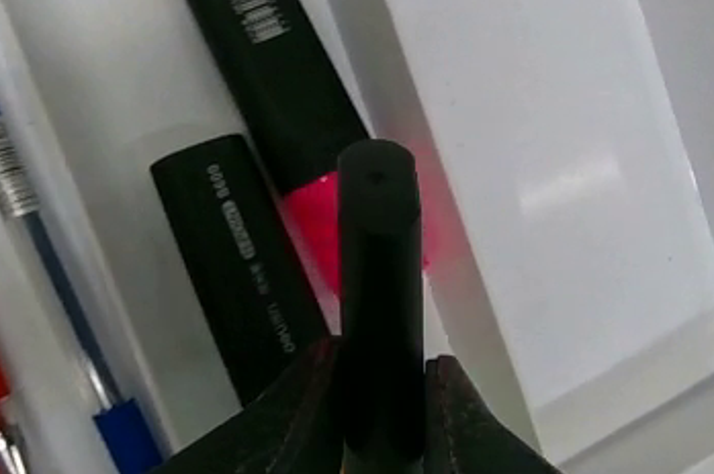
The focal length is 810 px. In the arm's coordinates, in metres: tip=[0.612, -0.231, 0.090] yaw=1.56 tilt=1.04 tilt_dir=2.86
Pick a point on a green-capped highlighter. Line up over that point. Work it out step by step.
Green-capped highlighter: at (381, 289)
Going straight down, the gripper lands at: (291, 362)
Error right in the image ≈ -0.013 m, ignoring height (the point only appears right of the landing spot because of the viewpoint)
Error up in the image ≈ 0.012 m
Image right, in the arm's axes = (cos(yaw), sin(yaw)) = (cos(1.56), sin(1.56)) = (0.011, 1.000)
Image up, in the arm's axes = (-sin(yaw), cos(yaw)) = (-1.000, 0.011)
Move = error right × image right + error up × image up = -0.013 × (0.011, 1.000) + 0.012 × (-1.000, 0.011) = (-0.012, -0.013) m
Goal = tip + move = (0.612, -0.231) + (-0.012, -0.013) = (0.600, -0.244) m
Length of the move = √((-0.012)² + (-0.013)²) = 0.018 m
Lined up before the move (within 0.02 m)? 0.018 < 0.02, so yes
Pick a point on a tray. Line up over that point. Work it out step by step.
Tray: at (579, 191)
Going straight down, the gripper lands at: (291, 362)
Error right in the image ≈ 0.087 m
Error up in the image ≈ 0.052 m
Image right, in the arm's axes = (cos(yaw), sin(yaw)) = (cos(1.56), sin(1.56)) = (0.011, 1.000)
Image up, in the arm's axes = (-sin(yaw), cos(yaw)) = (-1.000, 0.011)
Move = error right × image right + error up × image up = 0.087 × (0.011, 1.000) + 0.052 × (-1.000, 0.011) = (-0.051, 0.088) m
Goal = tip + move = (0.612, -0.231) + (-0.051, 0.088) = (0.561, -0.143) m
Length of the move = √((-0.051)² + 0.088²) = 0.102 m
Lined up before the move (within 0.02 m)? 0.102 ≥ 0.02, so no
